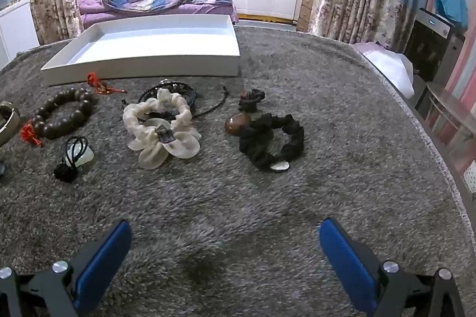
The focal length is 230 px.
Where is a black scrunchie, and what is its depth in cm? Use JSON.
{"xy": [255, 137], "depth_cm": 22.3}
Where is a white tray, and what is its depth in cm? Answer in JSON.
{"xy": [171, 44], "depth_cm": 39.4}
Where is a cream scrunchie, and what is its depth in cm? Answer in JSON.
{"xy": [154, 153], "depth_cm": 20.0}
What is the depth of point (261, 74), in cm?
33.3
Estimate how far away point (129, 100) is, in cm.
27.1
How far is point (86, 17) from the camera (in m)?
1.80
